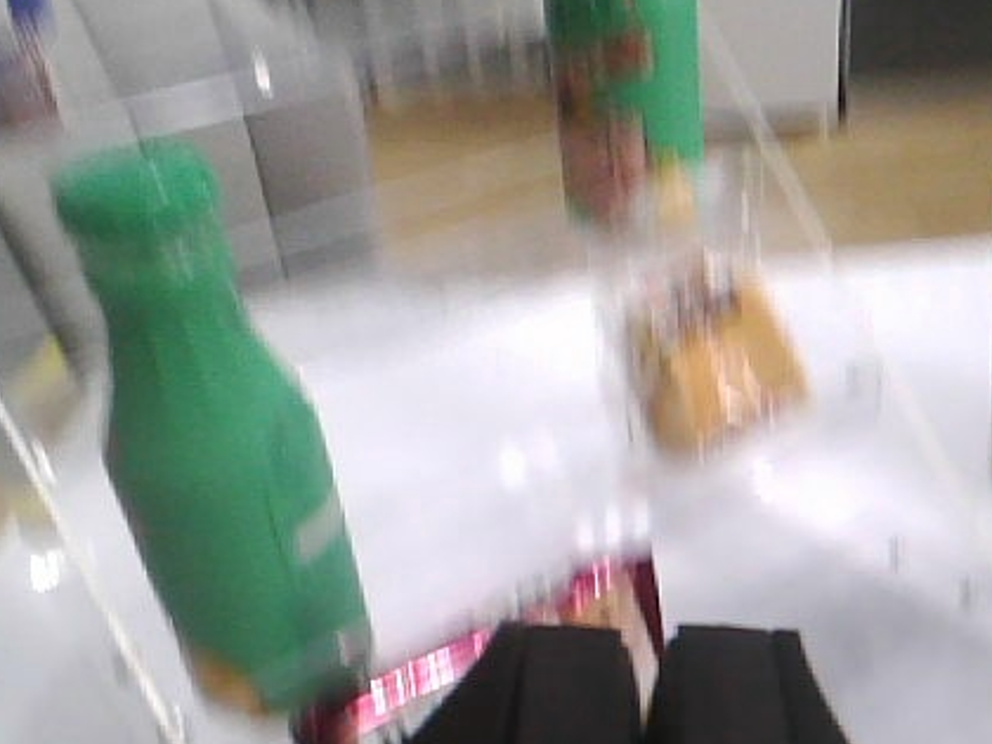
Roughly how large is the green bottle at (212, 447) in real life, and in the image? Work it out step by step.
Actual span ≈ 18.7 cm
Edges: (98, 156), (311, 697)
Span in the image = √((311 - 98)² + (697 - 156)²) = 581 px
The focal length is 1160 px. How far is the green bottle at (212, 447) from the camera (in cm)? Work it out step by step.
Distance from the camera = focal length × actual span / span in the image = 1160 × 18.7 / 581 = 37.3 cm
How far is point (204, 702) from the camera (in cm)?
40.8
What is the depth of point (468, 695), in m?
0.10
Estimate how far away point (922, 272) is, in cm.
90.0
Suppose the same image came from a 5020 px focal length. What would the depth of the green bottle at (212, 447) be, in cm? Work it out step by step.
Distance from the camera = focal length × actual span / span in the image = 5020 × 18.7 / 581 = 161.6 cm
